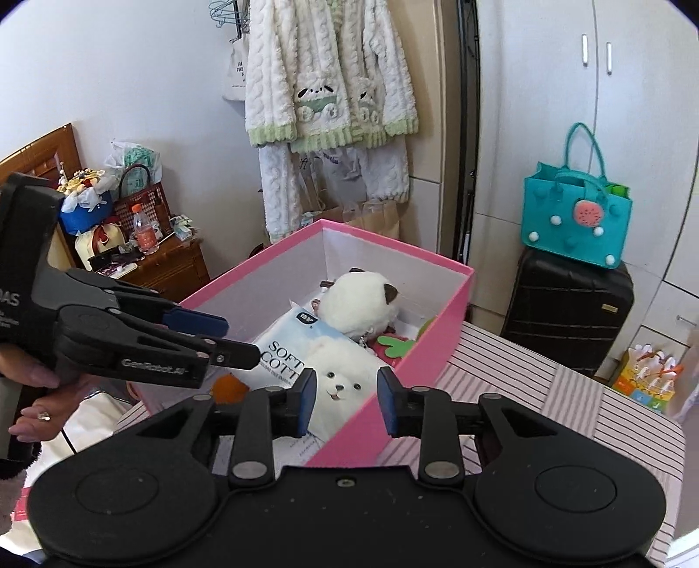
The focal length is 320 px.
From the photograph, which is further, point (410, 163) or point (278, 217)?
point (410, 163)

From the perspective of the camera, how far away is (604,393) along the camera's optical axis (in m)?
0.28

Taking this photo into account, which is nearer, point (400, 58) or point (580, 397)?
point (580, 397)

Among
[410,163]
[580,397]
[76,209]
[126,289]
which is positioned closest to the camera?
[126,289]

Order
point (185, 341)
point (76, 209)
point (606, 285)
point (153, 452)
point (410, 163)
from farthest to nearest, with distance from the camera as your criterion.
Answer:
point (410, 163)
point (76, 209)
point (606, 285)
point (185, 341)
point (153, 452)

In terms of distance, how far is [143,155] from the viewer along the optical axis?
0.94 metres

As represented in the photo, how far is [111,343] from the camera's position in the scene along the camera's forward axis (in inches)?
4.75

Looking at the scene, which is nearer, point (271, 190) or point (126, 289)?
point (126, 289)

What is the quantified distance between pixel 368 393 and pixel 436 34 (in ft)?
3.72

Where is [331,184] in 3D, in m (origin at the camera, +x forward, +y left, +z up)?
(1.484, 0.065, 0.572)

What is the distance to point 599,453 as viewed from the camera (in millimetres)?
48

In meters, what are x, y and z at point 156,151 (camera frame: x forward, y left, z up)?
(0.983, 0.711, 0.575)

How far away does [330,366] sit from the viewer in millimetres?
286

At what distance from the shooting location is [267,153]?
2.787 feet

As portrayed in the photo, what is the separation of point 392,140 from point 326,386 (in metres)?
1.03

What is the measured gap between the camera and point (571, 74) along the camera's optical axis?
546 mm

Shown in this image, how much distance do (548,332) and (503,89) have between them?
2.330 ft

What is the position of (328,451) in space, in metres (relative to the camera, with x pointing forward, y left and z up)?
(0.176, 0.009, -0.086)

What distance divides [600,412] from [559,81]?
0.84 m

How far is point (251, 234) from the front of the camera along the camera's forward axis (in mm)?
1566

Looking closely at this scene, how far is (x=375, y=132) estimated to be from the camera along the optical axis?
93.9 cm

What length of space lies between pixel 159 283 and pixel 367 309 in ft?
2.97

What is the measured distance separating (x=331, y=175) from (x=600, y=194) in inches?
45.13
